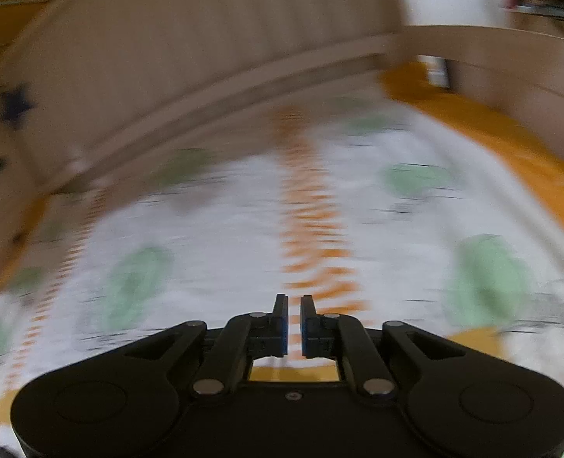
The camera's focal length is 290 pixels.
Prompt: Along the viewing direction, how far away is the spot at column 486, row 202 in cm? A rough figure will do.
Response: 37 centimetres

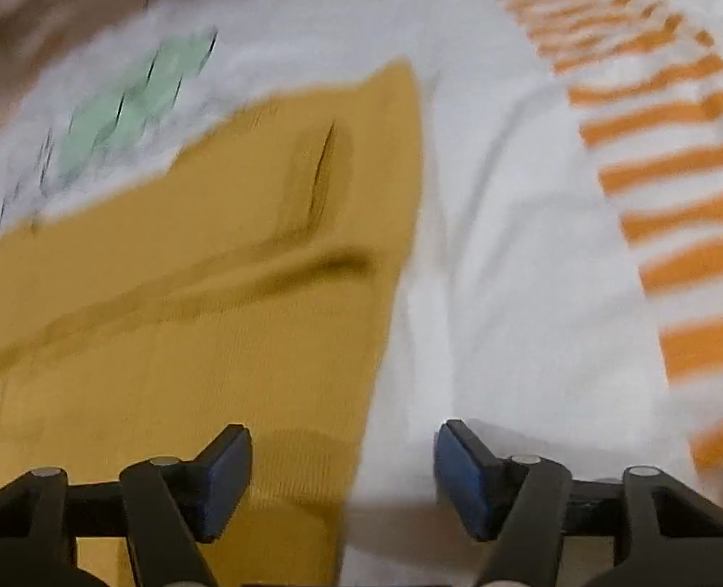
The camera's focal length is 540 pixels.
Prompt: Along the viewing direction, how far away is the spot at column 387, row 59 in cm? A rough figure will do.
Response: 34 centimetres

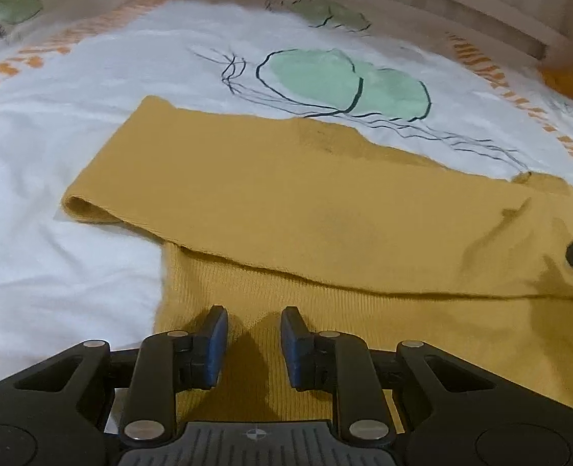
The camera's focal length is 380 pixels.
Prompt: Along the viewing direction, how far away is the spot at column 434, row 187 in cm? A rough figure will do.
Response: 26 centimetres

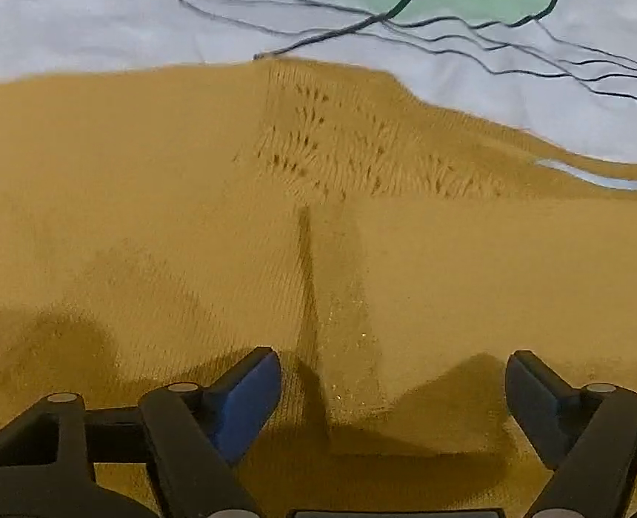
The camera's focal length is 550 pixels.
Prompt: Along the viewing direction, how far away is the spot at column 481, row 373 in cm? A rough figure will do.
Response: 15 centimetres

